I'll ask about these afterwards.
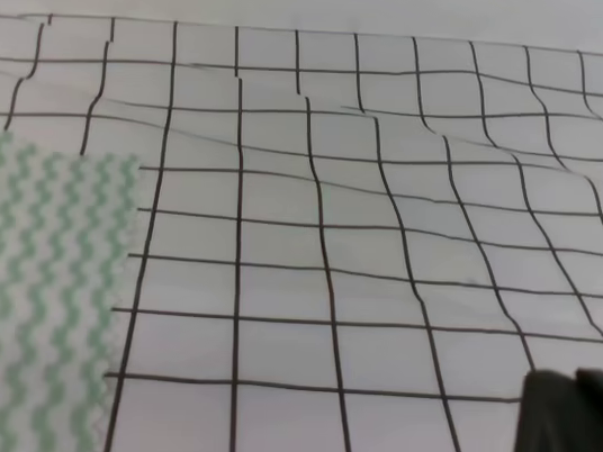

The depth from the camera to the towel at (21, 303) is 33.8 cm.
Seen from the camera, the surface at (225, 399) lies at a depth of 31.8 cm.
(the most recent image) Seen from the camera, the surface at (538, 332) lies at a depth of 39.0 cm.
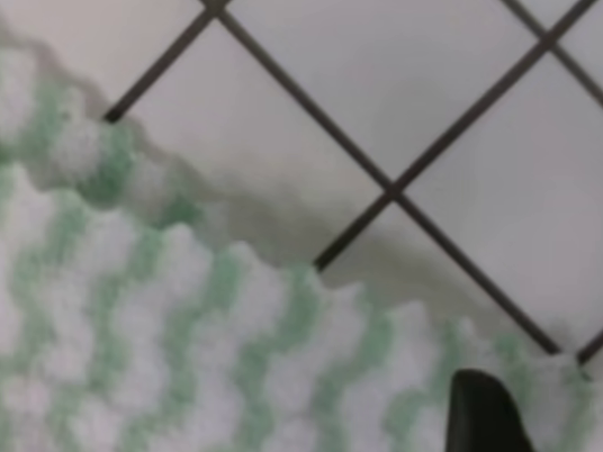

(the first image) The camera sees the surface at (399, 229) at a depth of 44.0 cm.
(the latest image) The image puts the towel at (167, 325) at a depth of 13.2 cm.
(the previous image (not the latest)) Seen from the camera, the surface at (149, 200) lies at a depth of 41.3 cm.
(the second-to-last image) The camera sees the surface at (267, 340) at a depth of 34.9 cm.
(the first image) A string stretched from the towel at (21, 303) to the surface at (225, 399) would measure 11.3 cm.
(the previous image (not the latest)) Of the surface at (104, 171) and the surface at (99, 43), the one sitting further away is the surface at (99, 43).
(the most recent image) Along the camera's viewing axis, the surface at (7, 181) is 12.9 cm out.
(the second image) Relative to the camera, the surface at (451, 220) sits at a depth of 13.7 cm.
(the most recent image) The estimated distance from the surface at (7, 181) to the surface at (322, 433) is 7.8 cm.
